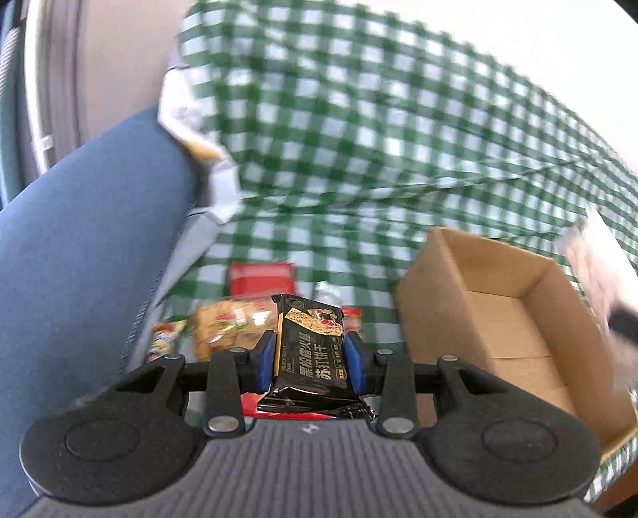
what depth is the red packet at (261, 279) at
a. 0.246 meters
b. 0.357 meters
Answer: b. 0.357 meters
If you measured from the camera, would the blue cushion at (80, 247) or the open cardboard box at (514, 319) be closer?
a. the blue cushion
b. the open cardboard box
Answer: a. the blue cushion
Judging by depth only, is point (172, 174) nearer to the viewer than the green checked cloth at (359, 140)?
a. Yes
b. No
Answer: a. Yes
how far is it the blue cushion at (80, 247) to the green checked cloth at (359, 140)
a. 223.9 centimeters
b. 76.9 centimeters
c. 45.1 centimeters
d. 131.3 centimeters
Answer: c. 45.1 centimeters
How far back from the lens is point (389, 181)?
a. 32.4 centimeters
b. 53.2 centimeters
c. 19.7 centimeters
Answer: b. 53.2 centimeters
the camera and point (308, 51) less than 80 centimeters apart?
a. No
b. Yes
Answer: b. Yes
